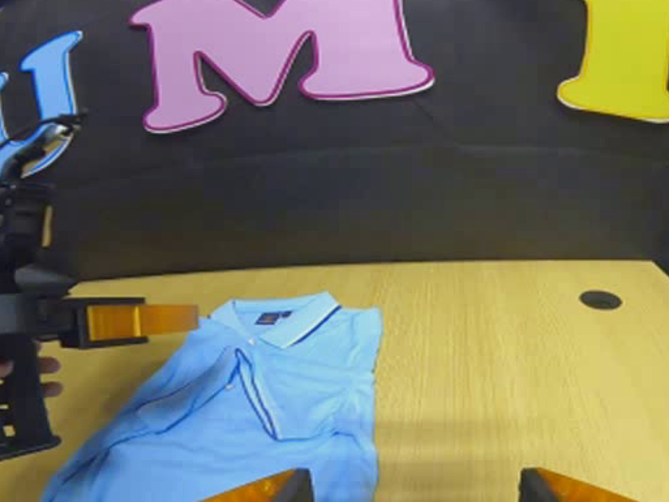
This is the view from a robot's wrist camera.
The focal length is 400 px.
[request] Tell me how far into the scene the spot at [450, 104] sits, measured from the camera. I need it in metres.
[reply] 0.453
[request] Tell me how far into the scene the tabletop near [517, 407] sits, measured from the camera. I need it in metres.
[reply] 0.306
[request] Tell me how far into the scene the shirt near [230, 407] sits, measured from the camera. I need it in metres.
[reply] 0.376
